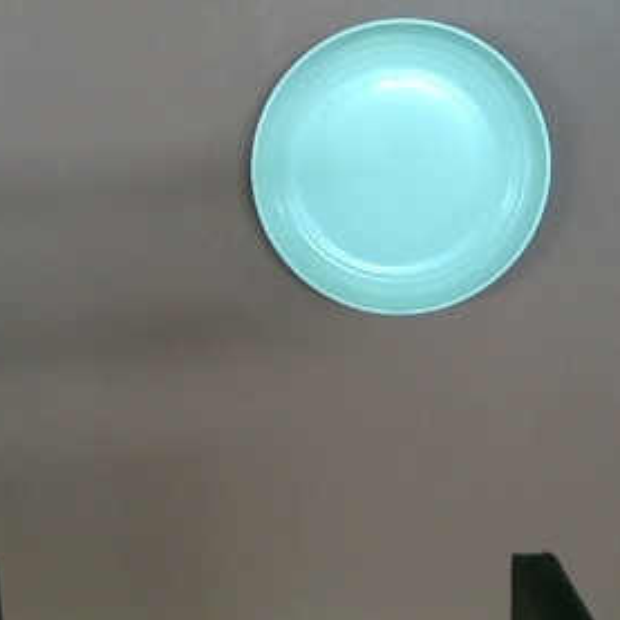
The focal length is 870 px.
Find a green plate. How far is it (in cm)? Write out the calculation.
Location: (399, 166)
Edge pixels: (249, 166), (551, 166)
Span in the image = 551 − 249 = 302 px
True span ≈ 20.2 cm
Depth = focal length × true span ÷ span in the image = 870 × 20.2 ÷ 302 = 58.2 cm
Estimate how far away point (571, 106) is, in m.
0.581
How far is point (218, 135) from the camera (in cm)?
59.8
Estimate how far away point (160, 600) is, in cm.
68.1
